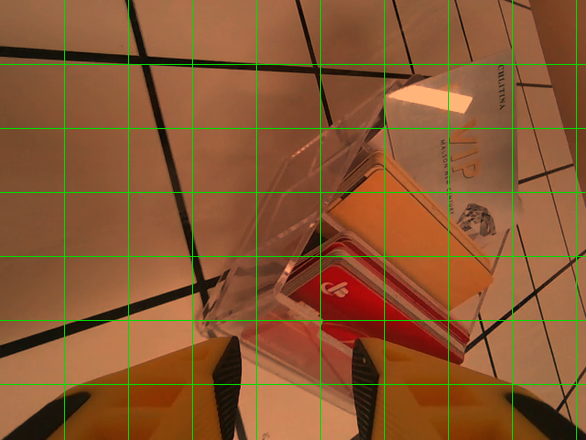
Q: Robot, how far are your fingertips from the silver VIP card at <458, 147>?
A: 11.4 centimeters
